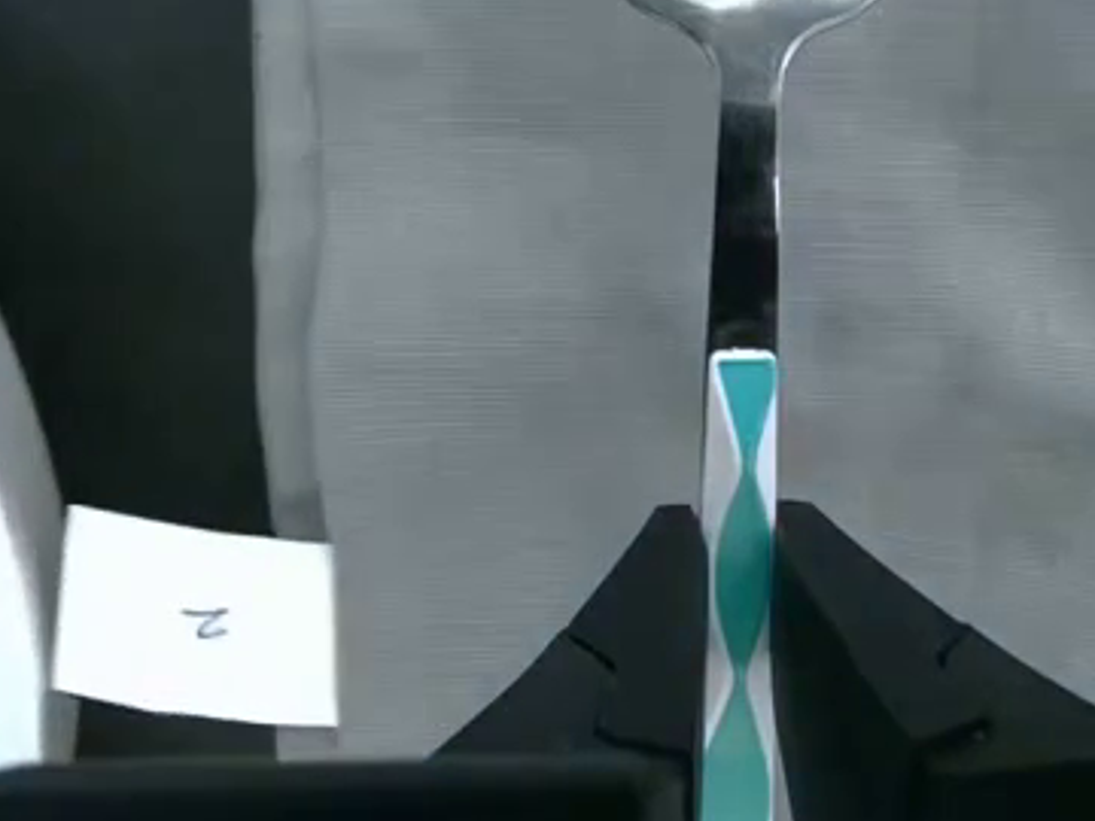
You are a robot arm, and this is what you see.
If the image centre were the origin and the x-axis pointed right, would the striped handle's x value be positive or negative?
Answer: positive
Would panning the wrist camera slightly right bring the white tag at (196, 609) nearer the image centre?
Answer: no
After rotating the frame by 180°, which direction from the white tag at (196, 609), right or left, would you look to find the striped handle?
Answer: left
